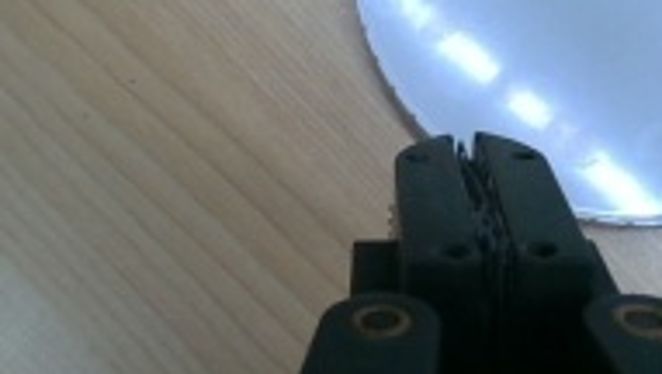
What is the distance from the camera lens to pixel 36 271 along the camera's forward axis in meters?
0.245

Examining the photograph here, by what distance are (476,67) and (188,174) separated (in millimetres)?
95

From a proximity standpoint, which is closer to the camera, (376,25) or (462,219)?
(462,219)

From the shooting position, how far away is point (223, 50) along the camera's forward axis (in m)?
0.241

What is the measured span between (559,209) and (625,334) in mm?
25

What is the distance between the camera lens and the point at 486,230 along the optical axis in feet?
0.298

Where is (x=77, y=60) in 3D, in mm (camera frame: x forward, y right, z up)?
(248, -80, 41)

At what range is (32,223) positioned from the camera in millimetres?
246

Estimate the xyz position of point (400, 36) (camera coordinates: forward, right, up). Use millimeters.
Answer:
(220, 21, 45)

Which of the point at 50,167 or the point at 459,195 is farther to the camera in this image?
the point at 50,167

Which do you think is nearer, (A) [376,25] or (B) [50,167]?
(A) [376,25]

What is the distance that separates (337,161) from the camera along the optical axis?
23.3 centimetres

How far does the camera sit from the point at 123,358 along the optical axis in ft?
0.783

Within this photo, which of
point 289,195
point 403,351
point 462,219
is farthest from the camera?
point 289,195

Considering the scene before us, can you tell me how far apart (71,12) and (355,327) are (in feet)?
0.685

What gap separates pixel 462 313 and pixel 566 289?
0.012 m

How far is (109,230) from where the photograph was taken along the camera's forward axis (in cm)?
24.2

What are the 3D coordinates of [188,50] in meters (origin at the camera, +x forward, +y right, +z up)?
(0.243, -0.044, 0.044)

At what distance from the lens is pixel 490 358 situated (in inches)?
3.29

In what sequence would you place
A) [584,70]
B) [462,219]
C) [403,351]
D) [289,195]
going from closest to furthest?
[403,351], [462,219], [584,70], [289,195]

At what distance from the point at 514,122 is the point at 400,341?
0.155 meters

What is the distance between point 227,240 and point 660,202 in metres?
0.129

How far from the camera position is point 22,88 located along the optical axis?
0.821 ft
